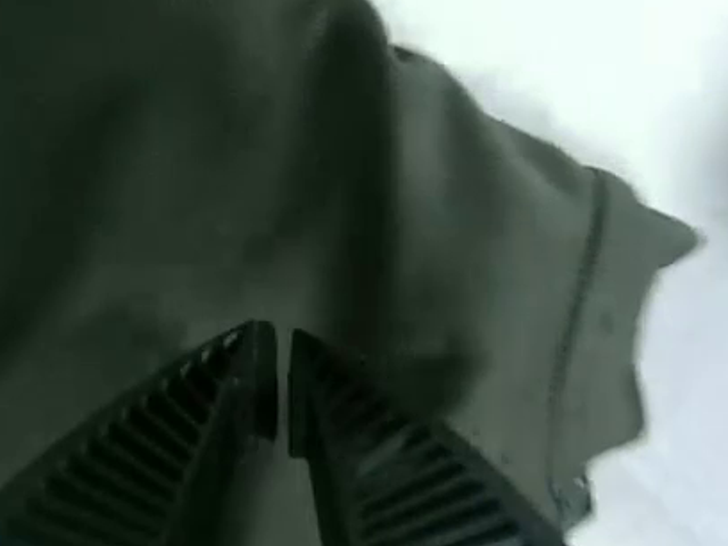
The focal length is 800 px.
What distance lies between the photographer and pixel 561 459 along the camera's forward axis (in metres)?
0.16

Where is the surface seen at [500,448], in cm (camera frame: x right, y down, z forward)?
(2.5, 3.2, 15.3)

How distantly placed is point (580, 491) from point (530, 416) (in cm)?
2.4

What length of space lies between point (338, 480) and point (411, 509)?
10mm

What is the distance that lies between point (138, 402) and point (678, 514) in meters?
0.12

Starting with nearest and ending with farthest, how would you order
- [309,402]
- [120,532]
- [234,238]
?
[120,532], [309,402], [234,238]

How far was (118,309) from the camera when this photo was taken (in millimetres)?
144

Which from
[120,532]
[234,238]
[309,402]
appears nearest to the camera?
[120,532]

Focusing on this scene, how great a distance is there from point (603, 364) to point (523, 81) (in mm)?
58

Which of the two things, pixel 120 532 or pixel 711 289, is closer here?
pixel 120 532

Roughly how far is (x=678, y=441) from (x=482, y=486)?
0.302 ft

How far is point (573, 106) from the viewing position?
16.2 centimetres

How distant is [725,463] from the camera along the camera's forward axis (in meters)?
0.17

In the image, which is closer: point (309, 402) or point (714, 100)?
point (309, 402)

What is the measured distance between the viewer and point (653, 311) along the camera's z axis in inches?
6.63

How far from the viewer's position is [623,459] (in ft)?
0.56

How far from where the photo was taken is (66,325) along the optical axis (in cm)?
14.3

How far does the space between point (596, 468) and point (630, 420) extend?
1.2 centimetres

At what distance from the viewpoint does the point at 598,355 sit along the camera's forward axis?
0.16m

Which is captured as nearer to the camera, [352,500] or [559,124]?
[352,500]

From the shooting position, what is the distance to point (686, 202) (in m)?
0.17

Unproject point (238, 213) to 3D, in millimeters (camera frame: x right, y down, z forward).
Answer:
(-23, -11, 146)

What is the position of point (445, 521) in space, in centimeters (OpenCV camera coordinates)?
(0.9, 2.7, 9.1)
